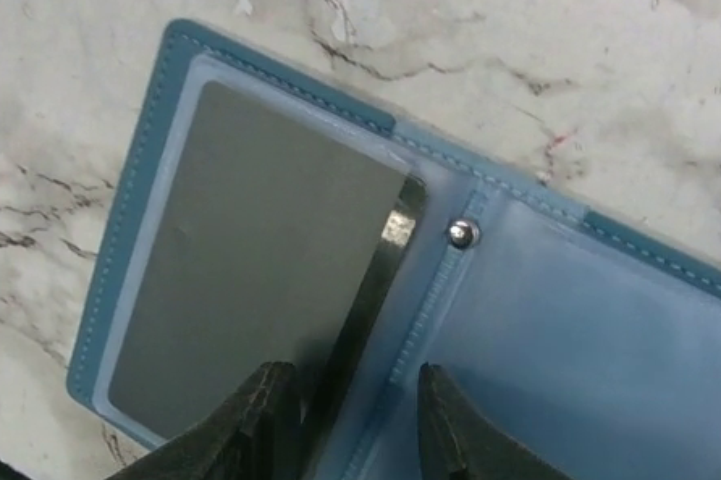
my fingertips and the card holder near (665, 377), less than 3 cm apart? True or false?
False
